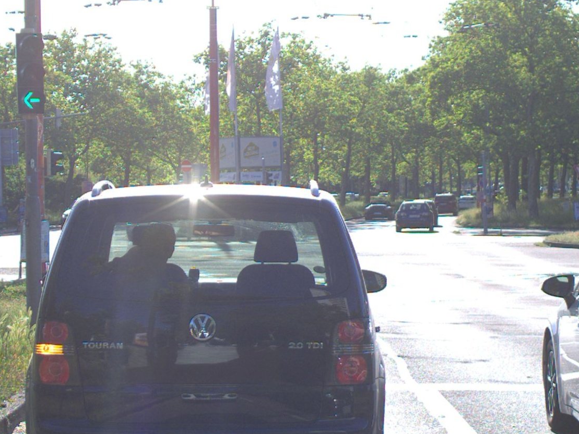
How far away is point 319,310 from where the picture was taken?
803 cm

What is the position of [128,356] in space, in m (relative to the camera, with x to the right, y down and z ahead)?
(-0.72, 0.62, 8.04)

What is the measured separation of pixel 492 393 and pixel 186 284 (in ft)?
17.5

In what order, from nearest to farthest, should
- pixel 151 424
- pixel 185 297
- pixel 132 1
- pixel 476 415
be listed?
pixel 151 424
pixel 185 297
pixel 476 415
pixel 132 1

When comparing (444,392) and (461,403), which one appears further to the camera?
(444,392)

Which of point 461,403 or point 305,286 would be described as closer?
point 305,286

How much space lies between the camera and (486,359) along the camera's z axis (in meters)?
18.0

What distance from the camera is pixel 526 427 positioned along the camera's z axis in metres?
12.4

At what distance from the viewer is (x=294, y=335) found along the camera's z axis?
8.01 meters

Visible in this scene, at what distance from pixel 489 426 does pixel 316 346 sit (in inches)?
184

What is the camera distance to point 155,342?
8.01 m

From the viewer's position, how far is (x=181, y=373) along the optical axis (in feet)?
26.3

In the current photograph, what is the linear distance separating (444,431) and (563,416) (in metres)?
0.90

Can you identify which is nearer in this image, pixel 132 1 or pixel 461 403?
pixel 461 403

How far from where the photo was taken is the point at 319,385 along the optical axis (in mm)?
8022

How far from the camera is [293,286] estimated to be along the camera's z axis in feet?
26.7

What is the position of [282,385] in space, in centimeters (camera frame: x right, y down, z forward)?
(-3, 75, 800)

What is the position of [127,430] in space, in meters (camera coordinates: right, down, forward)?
(-0.73, 0.95, 7.99)

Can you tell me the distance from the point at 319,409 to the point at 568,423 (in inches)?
170

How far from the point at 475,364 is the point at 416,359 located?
759mm

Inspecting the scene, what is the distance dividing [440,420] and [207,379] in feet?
16.4

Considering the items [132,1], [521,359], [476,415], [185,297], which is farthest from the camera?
[132,1]

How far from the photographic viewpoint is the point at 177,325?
8.04 meters
